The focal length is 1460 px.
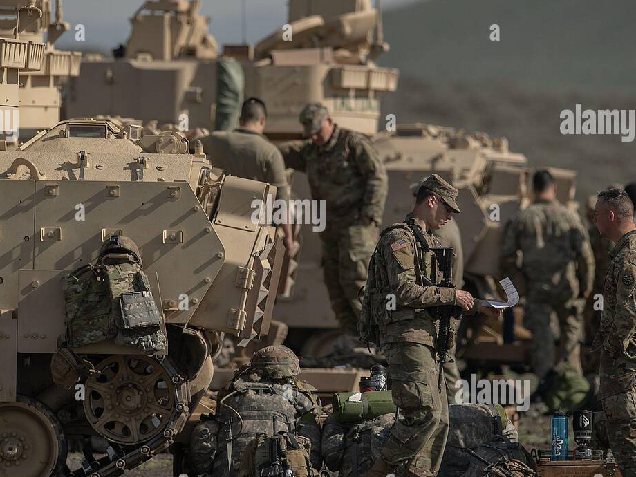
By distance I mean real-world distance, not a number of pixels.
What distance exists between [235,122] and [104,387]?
7.07 meters

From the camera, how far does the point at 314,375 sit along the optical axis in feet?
42.1

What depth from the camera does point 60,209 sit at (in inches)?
417

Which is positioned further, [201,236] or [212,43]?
[212,43]

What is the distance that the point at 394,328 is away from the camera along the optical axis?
32.0 ft

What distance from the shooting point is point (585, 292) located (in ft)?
53.5

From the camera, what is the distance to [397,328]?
974cm

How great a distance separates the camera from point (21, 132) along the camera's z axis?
16596 millimetres

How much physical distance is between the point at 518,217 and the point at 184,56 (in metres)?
5.26

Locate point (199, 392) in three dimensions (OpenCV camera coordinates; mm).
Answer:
(-918, 1191, 11259)

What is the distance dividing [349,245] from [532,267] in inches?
120

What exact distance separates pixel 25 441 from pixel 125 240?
169 centimetres

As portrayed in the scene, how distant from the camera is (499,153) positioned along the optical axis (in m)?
19.4

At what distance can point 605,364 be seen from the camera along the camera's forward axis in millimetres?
9905

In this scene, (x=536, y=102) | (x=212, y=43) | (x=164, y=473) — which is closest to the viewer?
(x=164, y=473)

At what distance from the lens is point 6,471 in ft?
35.0

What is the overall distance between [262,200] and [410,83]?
60.6m

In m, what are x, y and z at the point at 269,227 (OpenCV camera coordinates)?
(-0.38, -0.09, 11.48)

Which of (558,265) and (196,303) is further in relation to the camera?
(558,265)

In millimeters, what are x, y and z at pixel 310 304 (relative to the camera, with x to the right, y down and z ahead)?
(-86, 716, 15811)

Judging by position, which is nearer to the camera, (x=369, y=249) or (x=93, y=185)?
(x=93, y=185)

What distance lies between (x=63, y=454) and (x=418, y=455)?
8.85 feet

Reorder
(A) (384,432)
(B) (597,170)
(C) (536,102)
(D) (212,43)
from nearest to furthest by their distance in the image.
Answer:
(A) (384,432) → (D) (212,43) → (B) (597,170) → (C) (536,102)
